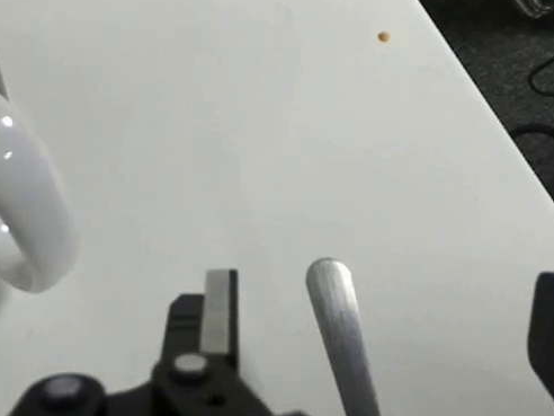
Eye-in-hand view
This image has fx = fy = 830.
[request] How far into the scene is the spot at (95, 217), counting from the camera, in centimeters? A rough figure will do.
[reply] 26 cm
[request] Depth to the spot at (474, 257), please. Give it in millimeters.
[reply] 264 mm
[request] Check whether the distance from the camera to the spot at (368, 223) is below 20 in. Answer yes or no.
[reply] yes
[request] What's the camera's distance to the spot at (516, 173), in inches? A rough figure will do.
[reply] 11 in
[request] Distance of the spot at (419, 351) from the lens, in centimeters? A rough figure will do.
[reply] 25 cm
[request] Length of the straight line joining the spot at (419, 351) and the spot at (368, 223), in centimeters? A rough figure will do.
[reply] 4 cm
